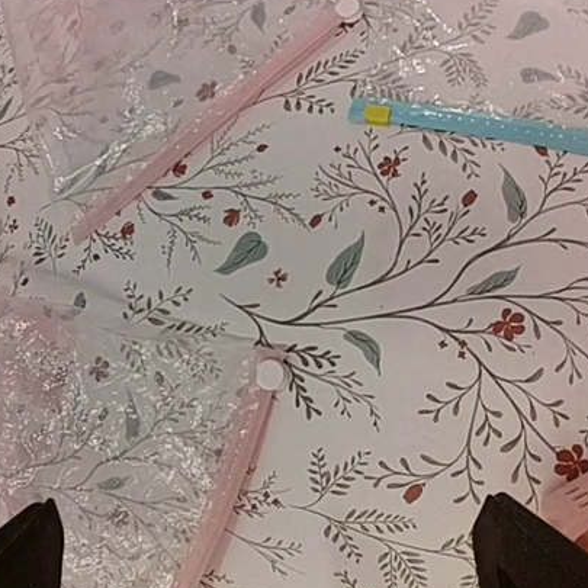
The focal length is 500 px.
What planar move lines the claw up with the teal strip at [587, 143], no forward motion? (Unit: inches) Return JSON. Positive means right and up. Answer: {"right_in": 7, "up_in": 2}
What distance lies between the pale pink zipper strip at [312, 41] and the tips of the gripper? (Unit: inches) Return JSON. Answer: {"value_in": 11}
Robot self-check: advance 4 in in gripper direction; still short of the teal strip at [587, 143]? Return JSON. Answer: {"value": true}
